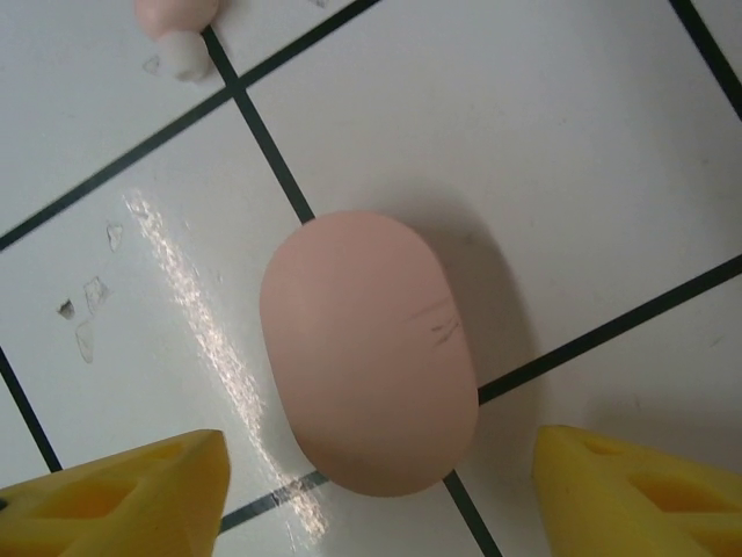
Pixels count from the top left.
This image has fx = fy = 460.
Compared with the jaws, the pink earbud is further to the left in the image.
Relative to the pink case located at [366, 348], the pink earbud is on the left in the image.
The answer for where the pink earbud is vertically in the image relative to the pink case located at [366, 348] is up.
